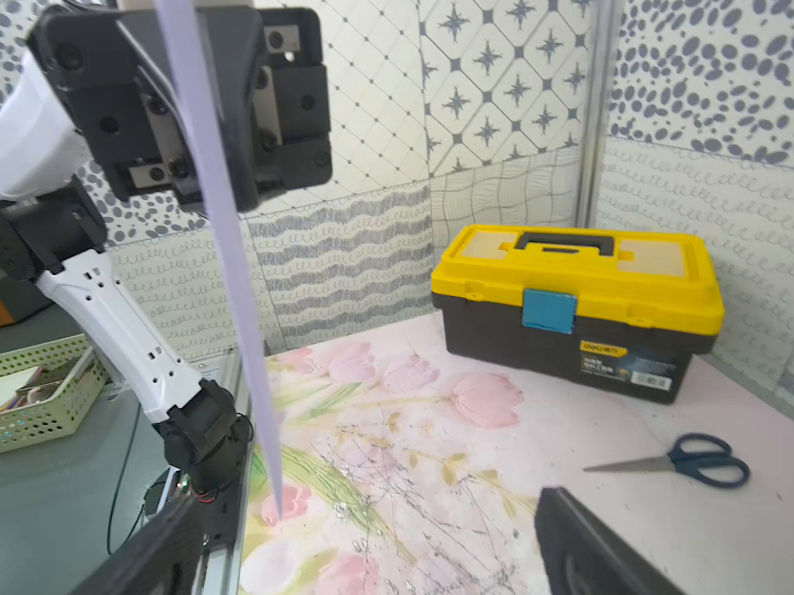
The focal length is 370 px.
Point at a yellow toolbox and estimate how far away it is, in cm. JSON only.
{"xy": [598, 309], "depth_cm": 47.6}
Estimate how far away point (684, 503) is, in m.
0.408
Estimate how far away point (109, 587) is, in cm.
6.3
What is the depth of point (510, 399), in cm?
56.6
